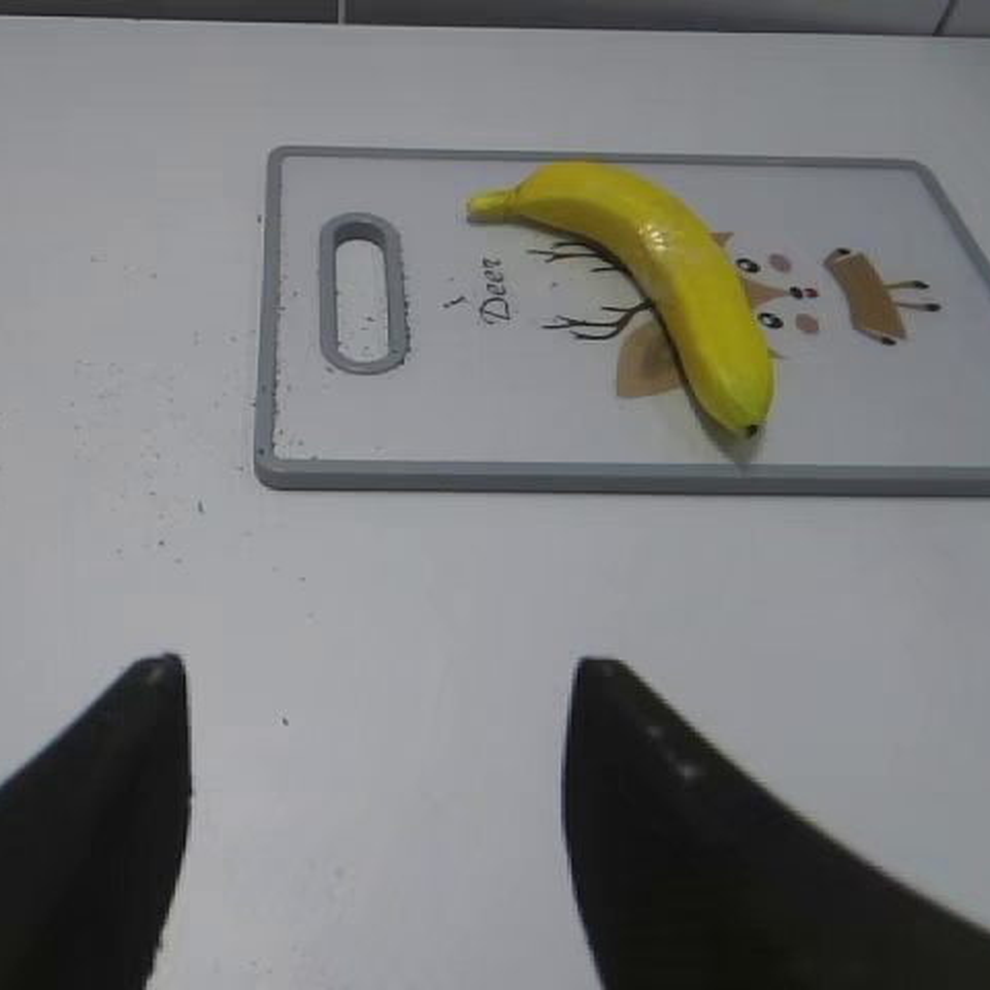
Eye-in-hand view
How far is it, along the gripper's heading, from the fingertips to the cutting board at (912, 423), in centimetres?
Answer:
approximately 31.5 cm
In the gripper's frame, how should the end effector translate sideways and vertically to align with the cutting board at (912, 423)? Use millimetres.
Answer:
232 mm right / 64 mm down
